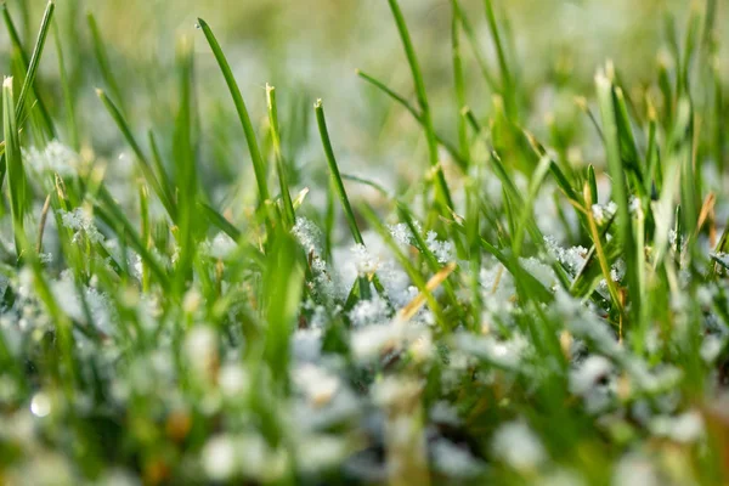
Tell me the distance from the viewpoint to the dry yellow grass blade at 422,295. 8.1 in
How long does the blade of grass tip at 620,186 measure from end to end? 1.9 in
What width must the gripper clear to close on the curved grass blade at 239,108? 0.1 in
